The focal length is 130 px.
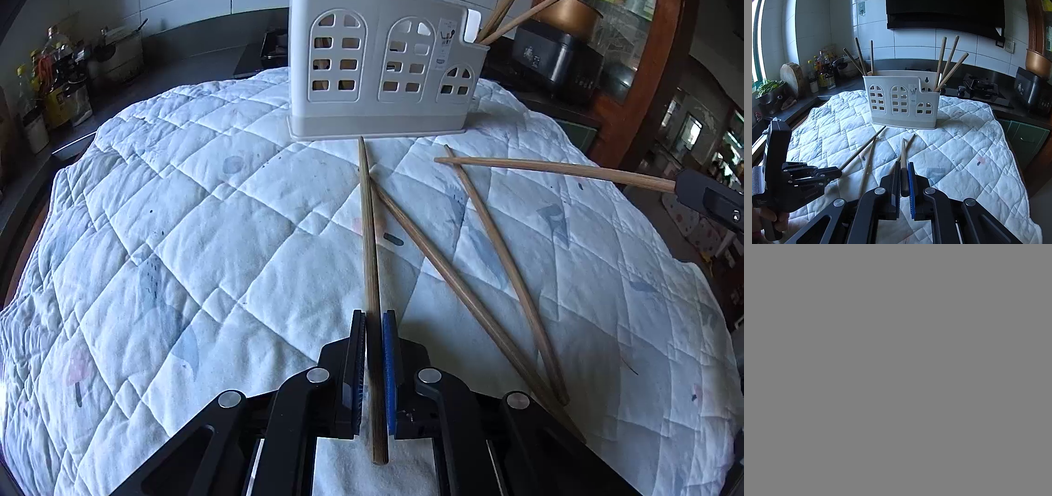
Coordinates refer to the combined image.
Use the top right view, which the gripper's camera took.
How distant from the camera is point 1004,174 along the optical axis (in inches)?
8.20

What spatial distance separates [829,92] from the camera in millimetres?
763

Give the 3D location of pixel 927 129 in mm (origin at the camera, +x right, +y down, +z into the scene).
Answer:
(69, 20, 351)

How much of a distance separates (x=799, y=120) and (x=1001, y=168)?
3.021 ft

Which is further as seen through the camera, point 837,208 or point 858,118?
point 858,118

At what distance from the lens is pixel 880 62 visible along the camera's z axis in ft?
3.38

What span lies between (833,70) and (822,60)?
0.448 ft

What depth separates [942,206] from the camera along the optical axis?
0.06 m

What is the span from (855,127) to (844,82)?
678mm

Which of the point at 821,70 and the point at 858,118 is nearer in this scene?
the point at 858,118

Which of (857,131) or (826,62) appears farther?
(826,62)

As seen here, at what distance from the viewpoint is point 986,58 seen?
80.3 centimetres

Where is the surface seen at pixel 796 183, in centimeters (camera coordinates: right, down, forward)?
(-15.1, 8.3, 12.6)

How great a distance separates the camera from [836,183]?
21.4 cm

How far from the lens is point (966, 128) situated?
1.145 feet

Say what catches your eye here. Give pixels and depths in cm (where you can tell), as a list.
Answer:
- holder (902, 103): 32.6 cm
- black cooker (1033, 92)
- round chopping block (792, 77)
- gas hob (980, 88): 68.2 cm

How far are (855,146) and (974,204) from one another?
291 millimetres

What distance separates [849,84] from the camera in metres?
0.85
